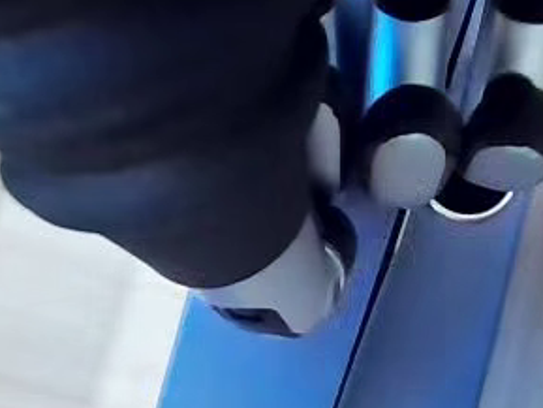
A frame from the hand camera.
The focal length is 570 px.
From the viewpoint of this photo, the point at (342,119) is 113 mm away.
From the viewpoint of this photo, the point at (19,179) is 65 mm away.
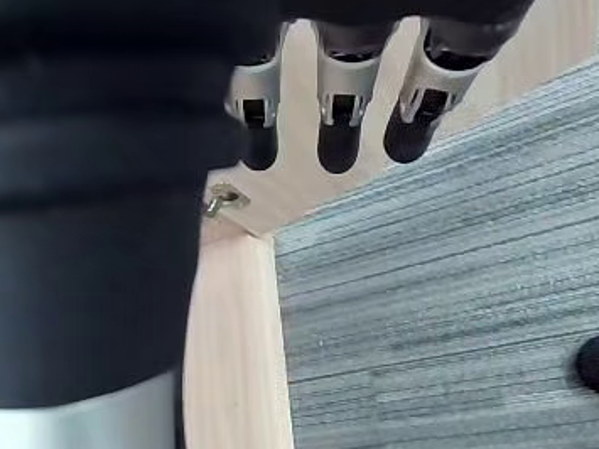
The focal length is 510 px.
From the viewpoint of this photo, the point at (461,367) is 572 mm away.
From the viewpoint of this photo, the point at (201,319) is 662 mm away.
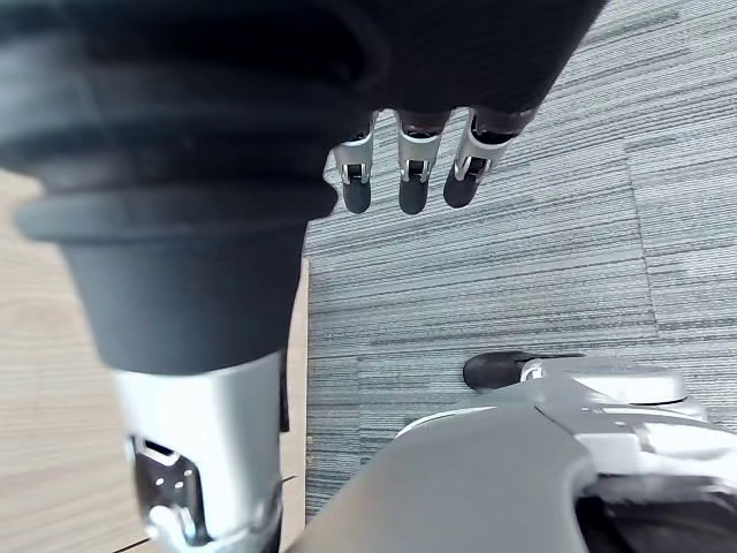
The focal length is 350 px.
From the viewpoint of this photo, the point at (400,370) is 627 mm away.
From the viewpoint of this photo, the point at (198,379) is 57 mm away.
